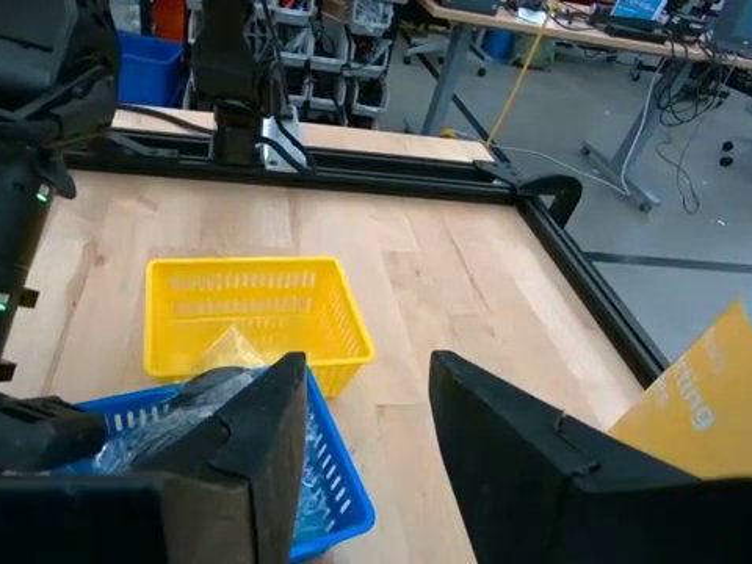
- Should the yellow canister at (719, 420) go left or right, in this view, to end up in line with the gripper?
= left
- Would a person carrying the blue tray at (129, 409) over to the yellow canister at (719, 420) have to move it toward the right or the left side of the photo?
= right
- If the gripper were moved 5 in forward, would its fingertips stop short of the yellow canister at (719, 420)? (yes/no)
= No
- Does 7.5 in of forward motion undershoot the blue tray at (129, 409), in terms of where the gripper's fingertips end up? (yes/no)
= No
